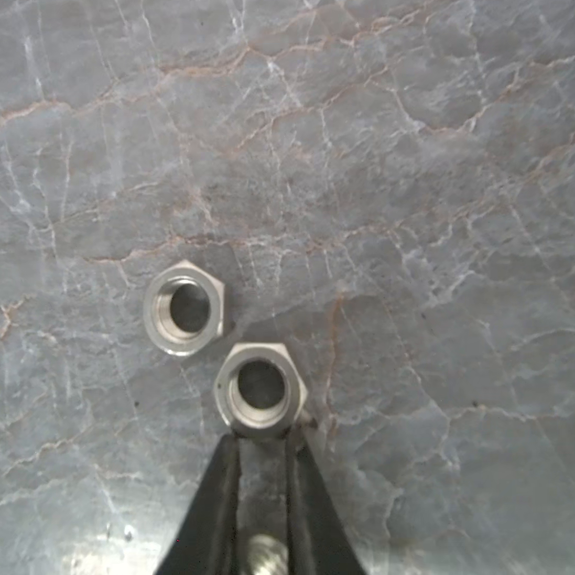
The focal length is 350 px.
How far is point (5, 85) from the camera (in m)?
0.14
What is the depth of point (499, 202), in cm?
10.5
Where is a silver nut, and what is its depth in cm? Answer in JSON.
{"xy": [185, 294], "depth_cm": 11.3}
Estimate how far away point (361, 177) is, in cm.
11.1
